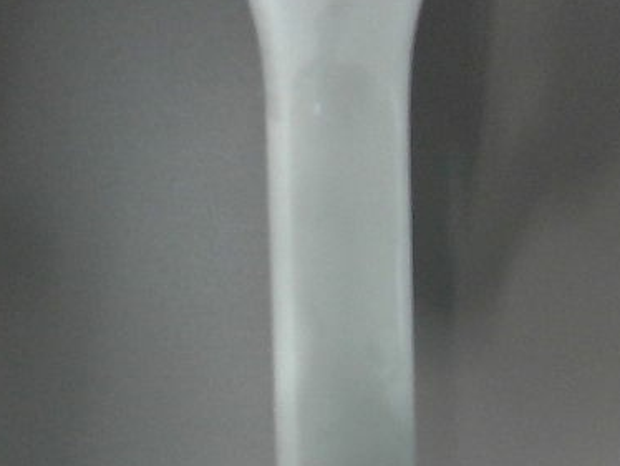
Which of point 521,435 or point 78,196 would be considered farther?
point 521,435

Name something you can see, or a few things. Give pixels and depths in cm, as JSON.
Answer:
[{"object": "handle", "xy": [339, 244], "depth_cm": 12.4}]

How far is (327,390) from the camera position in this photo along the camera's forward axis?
12.6cm

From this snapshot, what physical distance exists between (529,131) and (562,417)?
98mm

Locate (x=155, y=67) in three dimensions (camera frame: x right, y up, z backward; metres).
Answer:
(-0.038, 0.041, -0.190)

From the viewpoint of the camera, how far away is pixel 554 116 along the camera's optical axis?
205mm

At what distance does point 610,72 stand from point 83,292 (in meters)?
0.15

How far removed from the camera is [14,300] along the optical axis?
21.4 centimetres

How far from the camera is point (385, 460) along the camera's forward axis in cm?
12.8

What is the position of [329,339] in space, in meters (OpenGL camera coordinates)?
(0.003, -0.017, -0.125)

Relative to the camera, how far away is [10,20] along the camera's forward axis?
0.601ft

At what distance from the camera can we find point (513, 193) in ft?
0.70

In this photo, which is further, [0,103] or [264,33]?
[0,103]

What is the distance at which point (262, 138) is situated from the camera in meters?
0.20

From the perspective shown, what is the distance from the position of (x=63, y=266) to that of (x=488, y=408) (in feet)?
0.45

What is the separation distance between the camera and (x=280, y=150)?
124 mm

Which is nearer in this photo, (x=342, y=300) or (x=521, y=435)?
(x=342, y=300)
